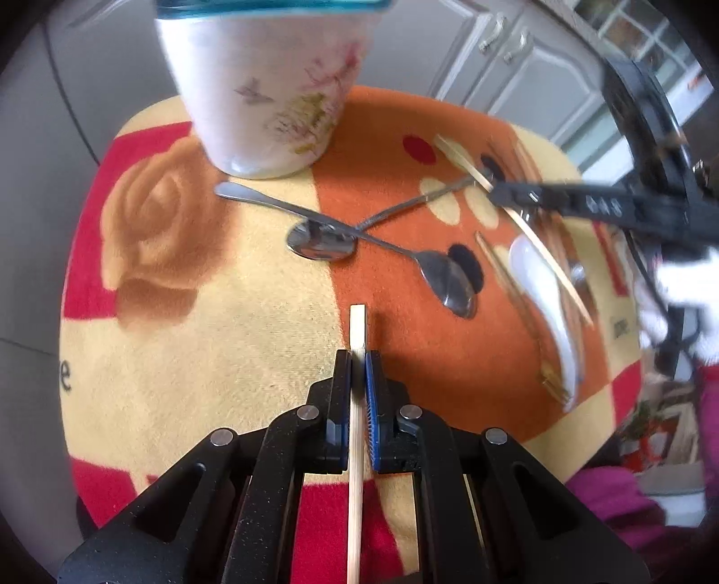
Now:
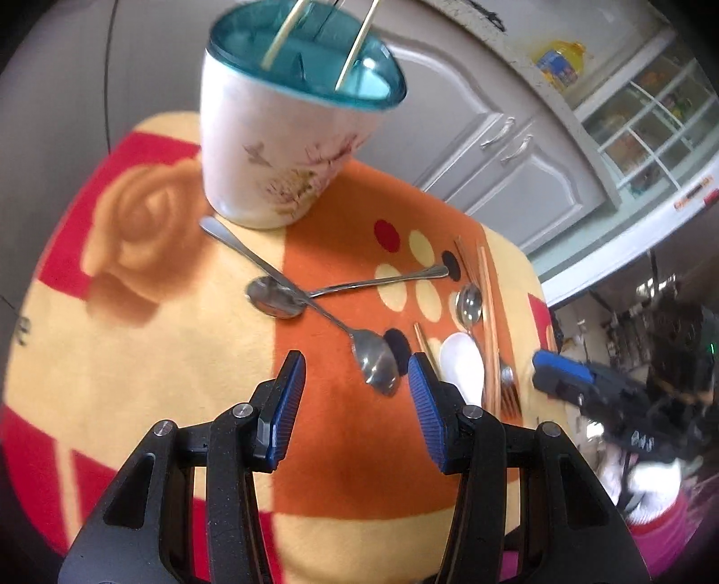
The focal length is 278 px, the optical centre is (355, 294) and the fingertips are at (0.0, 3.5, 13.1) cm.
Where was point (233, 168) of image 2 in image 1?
[233, 120]
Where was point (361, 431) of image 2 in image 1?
[452, 363]
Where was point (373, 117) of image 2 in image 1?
[370, 18]
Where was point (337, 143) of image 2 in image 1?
[340, 53]
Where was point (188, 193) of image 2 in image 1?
[192, 169]
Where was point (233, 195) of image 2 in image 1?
[242, 150]
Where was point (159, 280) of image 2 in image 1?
[188, 265]
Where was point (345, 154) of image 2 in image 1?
[352, 67]
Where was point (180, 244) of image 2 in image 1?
[200, 221]
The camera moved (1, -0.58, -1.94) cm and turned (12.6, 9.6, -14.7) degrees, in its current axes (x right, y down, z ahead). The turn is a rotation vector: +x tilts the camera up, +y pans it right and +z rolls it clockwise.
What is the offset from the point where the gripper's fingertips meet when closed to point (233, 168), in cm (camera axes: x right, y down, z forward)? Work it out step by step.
Same point in image 1: (233, 120)
Lens distortion: too large to triangulate
Depth by eye ≈ 13.2 cm
Right of the camera ≈ -6.7 cm
Down from the camera ≈ -7.0 cm
From the fingertips = (right, down, depth) - fingertips = (-6.7, -7.0, 13.2) - (0.0, 3.5, 13.1) = (-6.7, -10.5, 0.1) cm
Between the fingers? no
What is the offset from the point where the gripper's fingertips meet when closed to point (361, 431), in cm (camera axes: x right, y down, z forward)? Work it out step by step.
Same point in image 1: (452, 363)
Lens distortion: too large to triangulate
Depth by eye ≈ 16.0 cm
Right of the camera ≈ 0.4 cm
Down from the camera ≈ 8.6 cm
From the fingertips = (right, down, depth) - fingertips = (0.4, 8.6, 16.0) - (0.0, 3.5, 13.1) = (0.4, 5.1, 2.9) cm
Between the fingers? no
